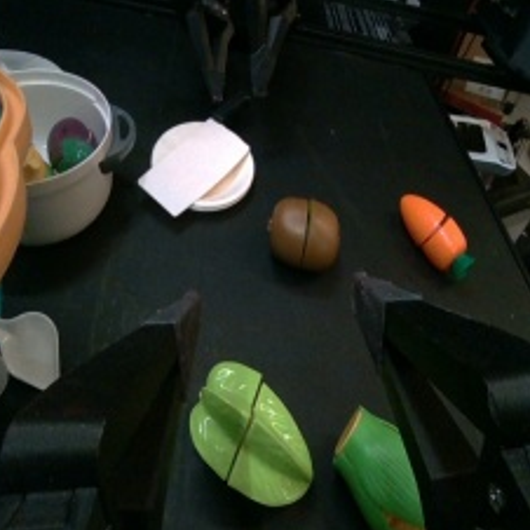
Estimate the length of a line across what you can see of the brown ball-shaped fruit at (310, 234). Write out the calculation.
Real size ≈ 6.4 cm
Opposite edges: (268, 234), (338, 234)
Size in the image = 338 − 268 = 70 px
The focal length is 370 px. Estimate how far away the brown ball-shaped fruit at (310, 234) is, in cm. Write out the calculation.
Distance = focal length × real size ÷ size in the image = 370 × 6.4 ÷ 70 = 33.8 cm
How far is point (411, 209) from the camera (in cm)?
38.8
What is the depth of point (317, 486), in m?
0.258
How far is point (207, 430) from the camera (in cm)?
22.3
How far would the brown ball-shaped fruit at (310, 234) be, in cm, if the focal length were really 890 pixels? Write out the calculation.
Distance = focal length × real size ÷ size in the image = 890 × 6.4 ÷ 70 = 81.4 cm
